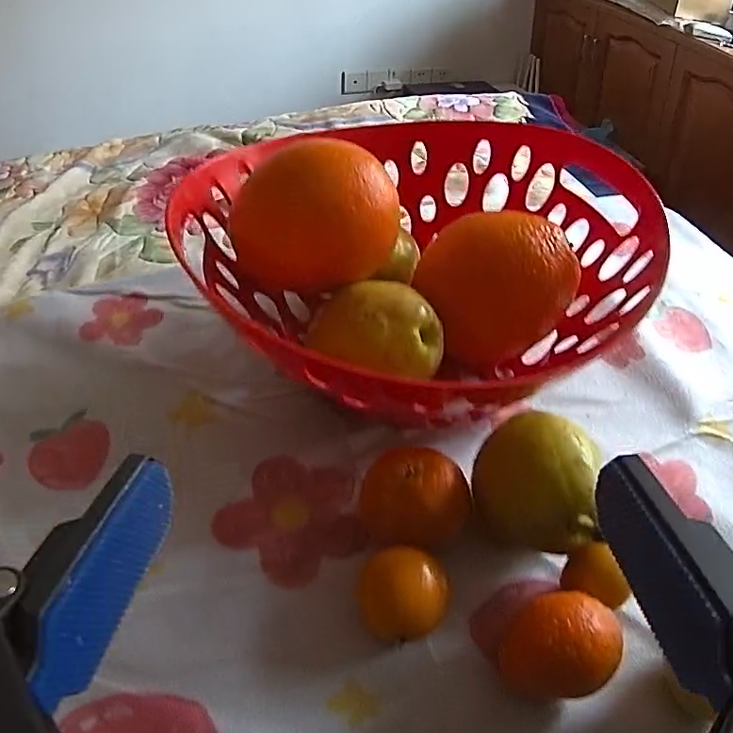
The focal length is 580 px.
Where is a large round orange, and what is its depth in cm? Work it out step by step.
Position in the image: (315, 219)
Endpoints: (231, 241), (396, 188)
Apparent span = sqrt((396 - 231)^2 + (241 - 188)^2) = 173 px
Actual span: about 8.4 cm
Depth = focal length * actual span / apparent span = 580 * 8.4 / 173 = 28.2 cm
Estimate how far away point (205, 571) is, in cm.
22.0
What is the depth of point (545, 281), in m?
0.273
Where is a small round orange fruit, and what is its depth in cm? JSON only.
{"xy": [403, 585], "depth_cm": 19.1}
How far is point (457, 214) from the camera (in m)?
0.375
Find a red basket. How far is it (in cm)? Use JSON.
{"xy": [503, 164], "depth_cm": 36.1}
